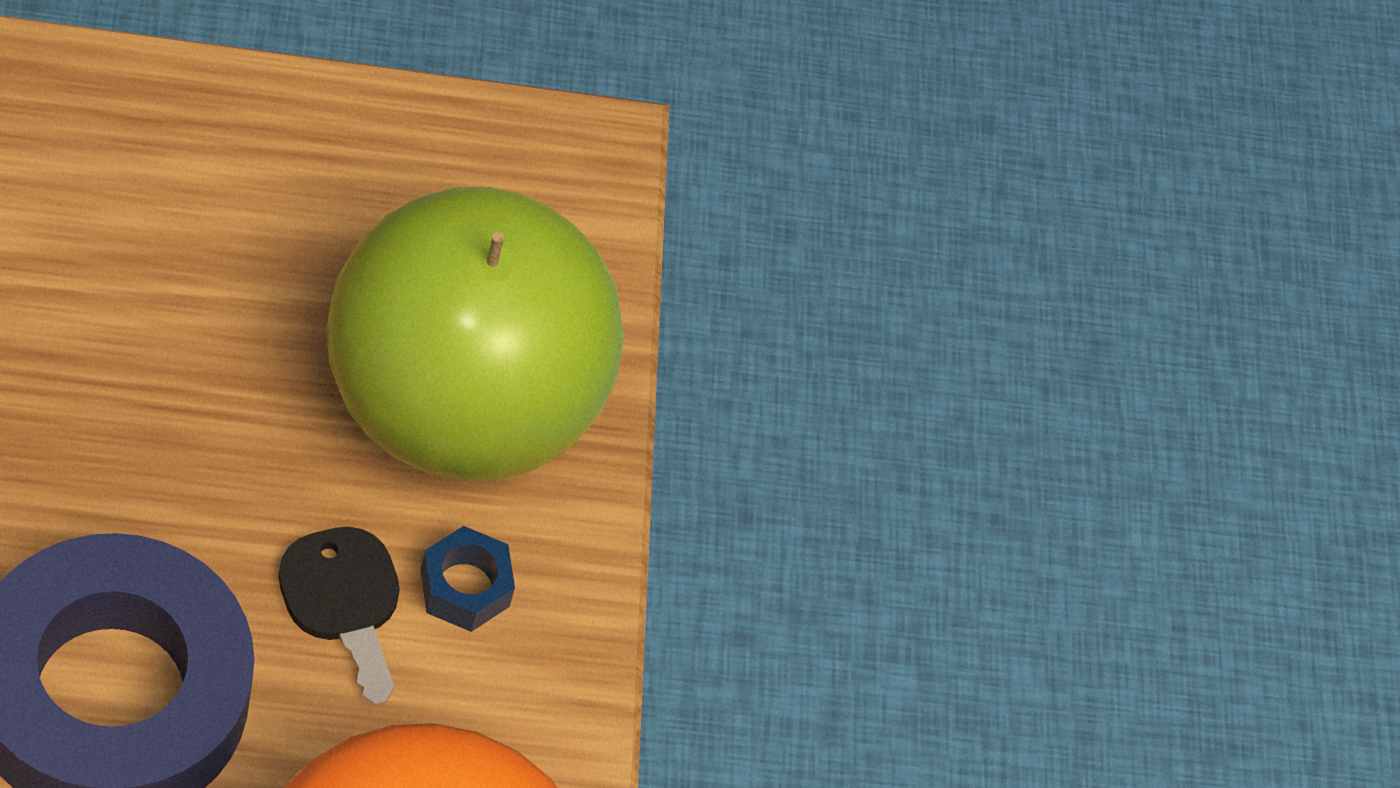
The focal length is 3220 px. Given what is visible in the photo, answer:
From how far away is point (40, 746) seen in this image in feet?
2.229

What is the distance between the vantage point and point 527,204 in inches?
28.53

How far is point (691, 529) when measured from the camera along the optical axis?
1.769 m

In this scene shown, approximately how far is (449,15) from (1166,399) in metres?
0.480

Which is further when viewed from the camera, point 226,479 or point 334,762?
point 226,479

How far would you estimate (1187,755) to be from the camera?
175.4 cm

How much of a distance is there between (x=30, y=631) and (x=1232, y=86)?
55.33 inches

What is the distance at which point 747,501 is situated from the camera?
1.784 meters

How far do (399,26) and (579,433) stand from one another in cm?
120.4

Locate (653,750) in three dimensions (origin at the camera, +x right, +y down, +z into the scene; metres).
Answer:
(-0.025, 0.188, 1.698)

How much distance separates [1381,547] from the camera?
72.60 inches

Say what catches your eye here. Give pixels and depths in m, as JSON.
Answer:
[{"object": "key", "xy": [344, 598], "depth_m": 0.727}, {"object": "nut", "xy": [475, 555], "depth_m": 0.736}]

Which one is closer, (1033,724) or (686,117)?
(1033,724)

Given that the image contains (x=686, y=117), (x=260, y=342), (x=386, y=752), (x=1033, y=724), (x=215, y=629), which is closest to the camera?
(x=386, y=752)

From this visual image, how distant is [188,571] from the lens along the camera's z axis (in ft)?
2.315

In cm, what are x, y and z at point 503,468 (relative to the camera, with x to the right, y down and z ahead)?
(-4.4, 1.7, 72.2)

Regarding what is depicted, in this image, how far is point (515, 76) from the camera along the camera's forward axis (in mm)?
1899

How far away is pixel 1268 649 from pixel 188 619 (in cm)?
118.1
